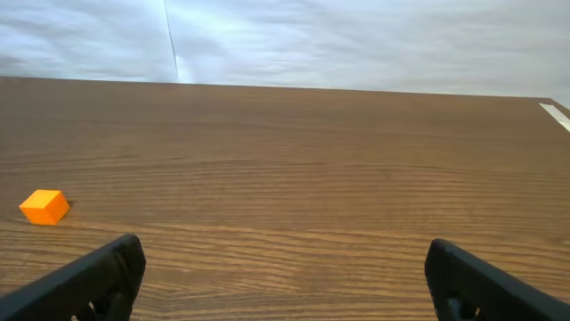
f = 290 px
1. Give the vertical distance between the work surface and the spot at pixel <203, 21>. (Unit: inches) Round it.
5
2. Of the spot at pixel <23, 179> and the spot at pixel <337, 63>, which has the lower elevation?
spot at pixel <23, 179>
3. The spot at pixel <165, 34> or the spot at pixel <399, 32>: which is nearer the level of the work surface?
spot at pixel <165, 34>
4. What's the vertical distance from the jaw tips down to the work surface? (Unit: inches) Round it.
7
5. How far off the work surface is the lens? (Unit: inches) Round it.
10
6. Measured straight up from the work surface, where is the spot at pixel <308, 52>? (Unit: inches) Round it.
3
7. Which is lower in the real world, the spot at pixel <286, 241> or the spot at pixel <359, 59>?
spot at pixel <286, 241>
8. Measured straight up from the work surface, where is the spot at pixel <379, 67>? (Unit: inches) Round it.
2
